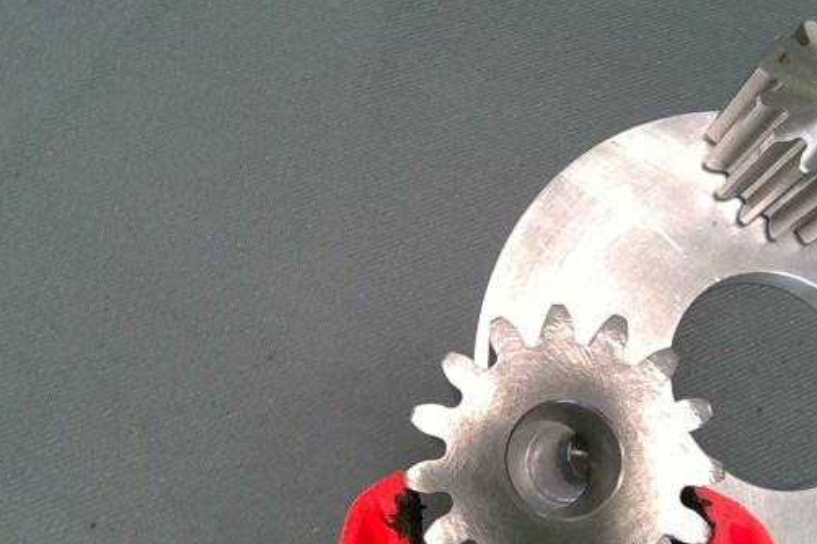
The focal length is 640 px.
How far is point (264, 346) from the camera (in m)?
0.135
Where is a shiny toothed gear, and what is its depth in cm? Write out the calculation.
Position in the image: (566, 466)
Opposite edges: (447, 493), (692, 438)
Size in pixels = √((692 − 447)² + (493 − 438)²) = 251 px
Real size ≈ 3.4 cm
Depth = focal length × real size ÷ size in pixels = 640 × 3.4 ÷ 251 = 8.7 cm
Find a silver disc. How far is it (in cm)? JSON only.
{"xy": [628, 235], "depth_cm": 14.3}
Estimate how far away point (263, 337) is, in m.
0.136
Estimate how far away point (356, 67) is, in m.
0.154
